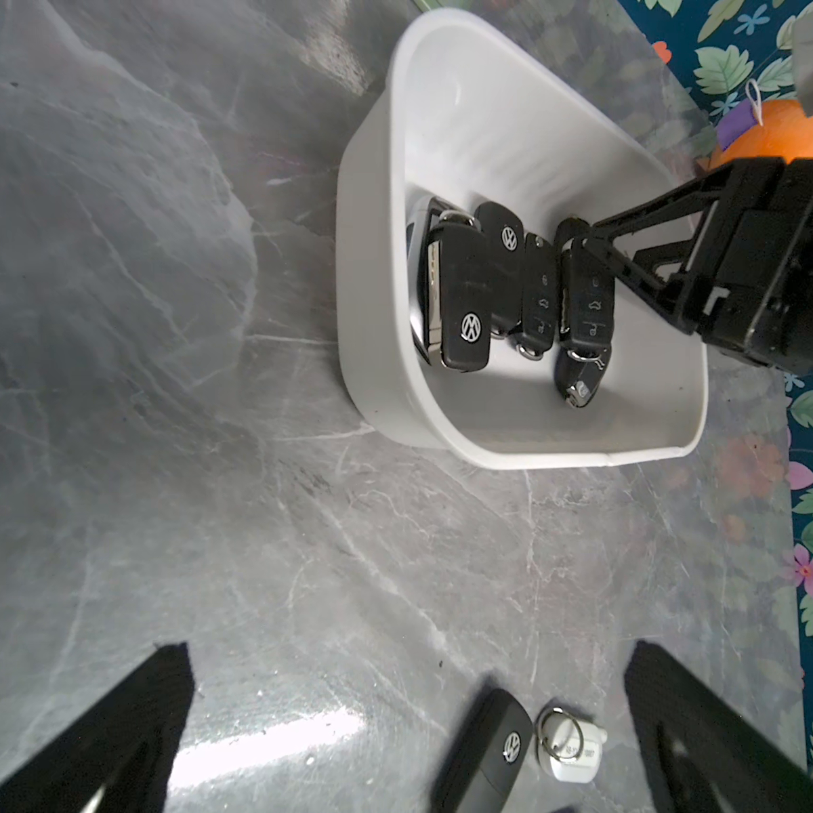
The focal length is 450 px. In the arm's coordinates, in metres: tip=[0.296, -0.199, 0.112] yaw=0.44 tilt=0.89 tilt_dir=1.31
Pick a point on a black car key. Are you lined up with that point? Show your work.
Black car key: at (501, 224)
Going straight down, the gripper lands at: (254, 589)
Offset right in the image ~ 0.114 m
Offset up in the image ~ 0.167 m
Image right, in the arm's axes = (cos(yaw), sin(yaw)) = (cos(0.44), sin(0.44)) = (0.905, 0.426)
Image up, in the arm's axes = (-sin(yaw), cos(yaw)) = (-0.426, 0.905)
Move = offset right * image right + offset up * image up = 0.114 * (0.905, 0.426) + 0.167 * (-0.426, 0.905) = (0.032, 0.200) m
New position = tip + move = (0.296, -0.199) + (0.032, 0.200) = (0.328, 0.001) m
Length of the move = sqrt(0.032**2 + 0.200**2) = 0.203 m
Lined up (within 0.02 m)? 0.203 >= 0.02, so no
